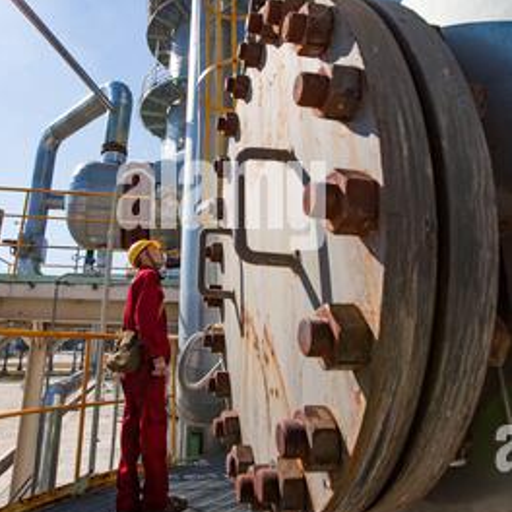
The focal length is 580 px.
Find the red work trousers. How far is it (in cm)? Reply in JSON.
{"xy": [144, 445], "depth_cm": 336.7}
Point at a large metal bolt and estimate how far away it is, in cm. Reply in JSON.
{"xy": [336, 338], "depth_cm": 92.5}
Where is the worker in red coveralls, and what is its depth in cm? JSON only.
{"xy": [146, 396], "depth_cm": 337.6}
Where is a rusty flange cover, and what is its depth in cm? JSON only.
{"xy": [336, 258], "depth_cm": 104.4}
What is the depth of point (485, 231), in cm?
92.8
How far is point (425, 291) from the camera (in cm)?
93.1
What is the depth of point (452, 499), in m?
1.002
